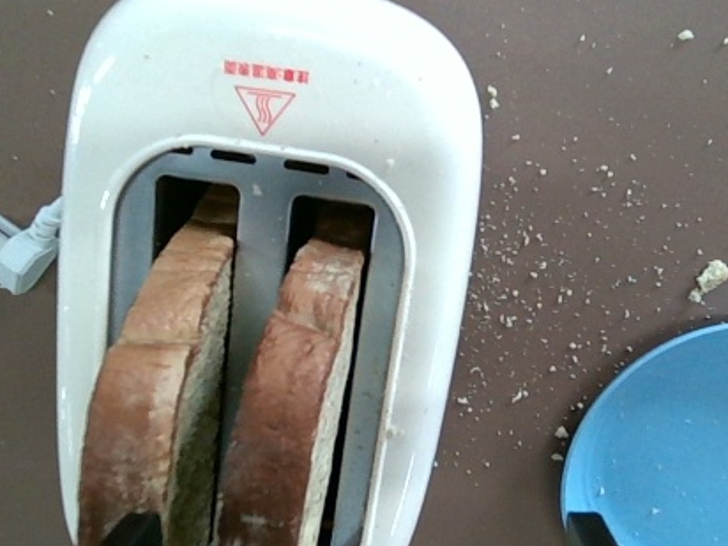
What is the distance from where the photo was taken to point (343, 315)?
17.4cm

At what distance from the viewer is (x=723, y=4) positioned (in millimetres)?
326

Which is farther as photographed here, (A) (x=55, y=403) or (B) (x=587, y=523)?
(A) (x=55, y=403)

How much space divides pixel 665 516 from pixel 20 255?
389 mm

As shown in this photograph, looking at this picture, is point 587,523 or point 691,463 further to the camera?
point 691,463

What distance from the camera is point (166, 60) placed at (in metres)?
0.193

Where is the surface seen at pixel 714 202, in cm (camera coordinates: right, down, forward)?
(18.7, -3.8, 35.2)

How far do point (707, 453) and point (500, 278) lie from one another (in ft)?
0.532

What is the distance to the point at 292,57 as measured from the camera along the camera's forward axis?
0.625 ft

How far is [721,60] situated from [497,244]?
14.7 cm

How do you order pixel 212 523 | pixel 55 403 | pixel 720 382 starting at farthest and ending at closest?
1. pixel 55 403
2. pixel 720 382
3. pixel 212 523

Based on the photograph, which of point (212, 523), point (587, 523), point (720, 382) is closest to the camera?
point (587, 523)

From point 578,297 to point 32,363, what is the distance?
0.311m

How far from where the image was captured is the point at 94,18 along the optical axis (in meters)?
0.347

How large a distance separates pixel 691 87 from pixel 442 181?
0.693 feet

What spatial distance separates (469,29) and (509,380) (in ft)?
0.631

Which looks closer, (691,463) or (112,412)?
(112,412)

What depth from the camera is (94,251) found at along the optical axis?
0.212 m

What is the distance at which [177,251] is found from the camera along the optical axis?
0.199m

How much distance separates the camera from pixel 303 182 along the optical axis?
0.205 metres

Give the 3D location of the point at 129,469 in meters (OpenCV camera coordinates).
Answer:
(-0.050, 0.042, 0.150)

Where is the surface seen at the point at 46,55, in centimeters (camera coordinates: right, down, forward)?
(-16.0, -11.0, 35.4)

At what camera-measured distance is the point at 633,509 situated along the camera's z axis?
399 mm
